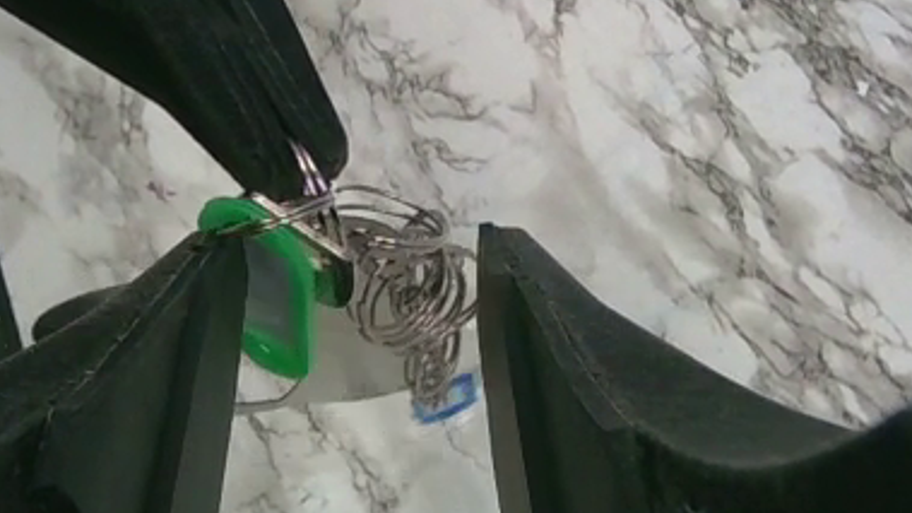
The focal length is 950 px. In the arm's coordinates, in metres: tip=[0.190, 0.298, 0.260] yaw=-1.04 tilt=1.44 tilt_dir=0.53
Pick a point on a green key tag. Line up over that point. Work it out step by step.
Green key tag: at (268, 297)
Going straight down, the gripper lands at: (356, 264)
Gap right in the image ≈ -0.015 m
Gap up in the image ≈ -0.004 m
Image right, in the arm's axes = (cos(yaw), sin(yaw)) = (cos(-1.04), sin(-1.04)) = (0.506, -0.862)
Image up, in the arm's axes = (-sin(yaw), cos(yaw)) = (0.862, 0.506)
Move = gap right · image right + gap up · image up = -0.015 · (0.506, -0.862) + (-0.004) · (0.862, 0.506) = (-0.011, 0.011) m
Target = tip + move = (0.190, 0.298) + (-0.011, 0.011) = (0.179, 0.309) m
Distance to move = √((-0.011)² + 0.011²) = 0.016 m
Lined up before moving (within 0.02 m)? 0.016 < 0.02, so yes
